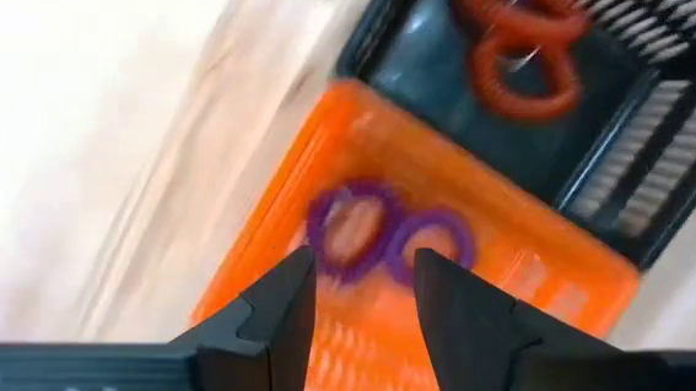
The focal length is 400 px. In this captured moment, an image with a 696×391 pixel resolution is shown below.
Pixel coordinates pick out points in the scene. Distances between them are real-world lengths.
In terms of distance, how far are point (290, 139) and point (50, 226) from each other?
13.9 cm

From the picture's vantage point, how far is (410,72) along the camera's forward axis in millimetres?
214

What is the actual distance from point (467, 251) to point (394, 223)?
43 millimetres

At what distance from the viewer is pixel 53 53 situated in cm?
19.8

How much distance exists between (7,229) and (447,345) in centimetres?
24.0

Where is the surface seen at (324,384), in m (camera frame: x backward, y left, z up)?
(-0.192, 0.011, -0.092)

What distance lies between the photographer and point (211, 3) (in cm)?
20.4

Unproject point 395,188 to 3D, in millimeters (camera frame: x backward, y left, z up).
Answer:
(-207, -25, 4)

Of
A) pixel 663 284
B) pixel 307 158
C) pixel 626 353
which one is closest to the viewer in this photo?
pixel 626 353

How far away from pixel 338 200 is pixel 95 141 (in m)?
0.13

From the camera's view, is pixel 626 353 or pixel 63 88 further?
pixel 63 88

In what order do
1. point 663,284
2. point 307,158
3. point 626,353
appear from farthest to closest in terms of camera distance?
point 663,284 → point 307,158 → point 626,353

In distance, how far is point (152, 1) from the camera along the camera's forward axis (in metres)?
0.20

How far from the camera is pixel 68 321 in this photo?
219 mm

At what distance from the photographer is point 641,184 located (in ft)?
0.61

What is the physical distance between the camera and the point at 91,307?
0.720ft

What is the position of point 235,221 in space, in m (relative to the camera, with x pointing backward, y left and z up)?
(-0.222, 0.064, -0.014)

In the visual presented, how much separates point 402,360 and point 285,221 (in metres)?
0.10

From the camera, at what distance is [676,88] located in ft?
0.62

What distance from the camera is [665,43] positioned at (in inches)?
7.47

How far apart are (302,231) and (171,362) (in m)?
0.17

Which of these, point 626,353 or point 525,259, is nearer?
point 626,353
